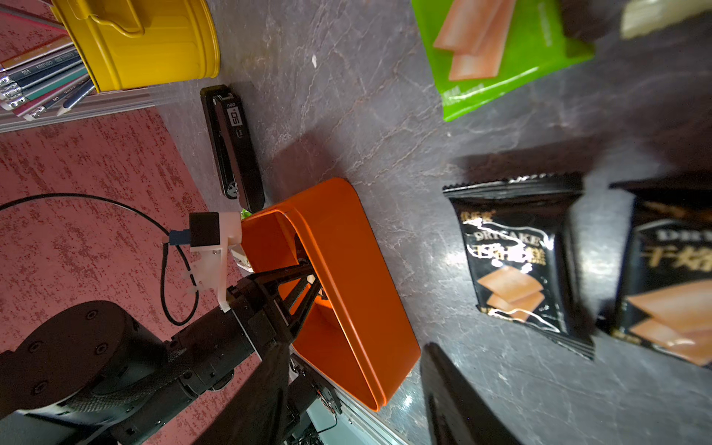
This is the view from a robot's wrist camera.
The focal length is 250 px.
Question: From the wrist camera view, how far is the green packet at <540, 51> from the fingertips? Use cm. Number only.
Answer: 12.0

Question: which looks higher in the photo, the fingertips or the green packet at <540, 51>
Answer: the green packet at <540, 51>

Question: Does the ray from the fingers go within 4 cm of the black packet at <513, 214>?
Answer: nope

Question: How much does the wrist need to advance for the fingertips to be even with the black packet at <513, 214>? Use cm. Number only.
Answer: 3.8

